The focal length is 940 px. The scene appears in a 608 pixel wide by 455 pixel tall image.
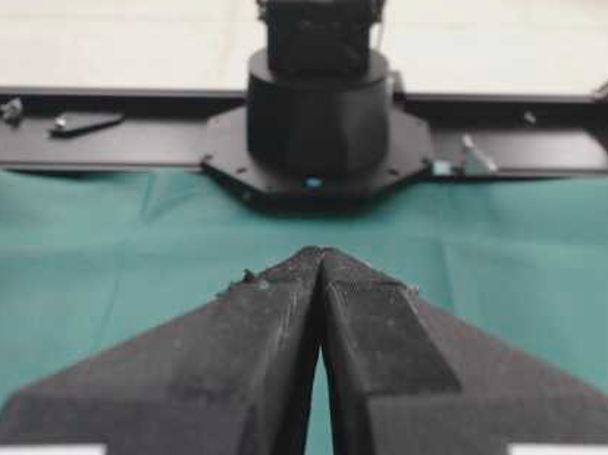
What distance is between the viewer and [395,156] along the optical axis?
706 millimetres

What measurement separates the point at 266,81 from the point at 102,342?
0.747 ft

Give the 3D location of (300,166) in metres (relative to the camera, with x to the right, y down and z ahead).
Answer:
(-0.003, -0.044, 0.670)

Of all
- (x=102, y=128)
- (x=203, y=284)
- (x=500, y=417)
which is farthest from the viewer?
(x=102, y=128)

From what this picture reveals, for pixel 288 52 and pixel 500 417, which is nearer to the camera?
pixel 500 417

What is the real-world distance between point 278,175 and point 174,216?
0.08 m

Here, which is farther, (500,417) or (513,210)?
(513,210)

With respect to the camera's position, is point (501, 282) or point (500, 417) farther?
point (501, 282)

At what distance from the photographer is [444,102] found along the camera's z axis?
2.684 ft

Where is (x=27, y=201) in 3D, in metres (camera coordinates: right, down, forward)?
(-0.190, -0.018, 0.641)

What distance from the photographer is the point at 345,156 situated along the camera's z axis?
0.67 metres

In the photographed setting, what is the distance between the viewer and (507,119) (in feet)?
2.65

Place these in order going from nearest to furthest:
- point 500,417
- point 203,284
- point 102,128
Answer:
point 500,417 < point 203,284 < point 102,128

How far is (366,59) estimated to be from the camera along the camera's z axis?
26.05 inches

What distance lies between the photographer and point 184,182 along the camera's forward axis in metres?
0.68

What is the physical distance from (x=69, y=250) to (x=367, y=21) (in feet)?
0.82

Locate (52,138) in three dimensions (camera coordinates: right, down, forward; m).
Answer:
(-0.198, -0.070, 0.737)

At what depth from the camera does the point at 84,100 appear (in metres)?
0.79

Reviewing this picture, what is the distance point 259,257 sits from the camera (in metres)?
0.60

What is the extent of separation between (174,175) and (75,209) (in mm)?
80

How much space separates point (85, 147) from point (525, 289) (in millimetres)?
353

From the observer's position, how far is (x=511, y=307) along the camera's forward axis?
0.57m

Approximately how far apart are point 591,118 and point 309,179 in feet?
0.97
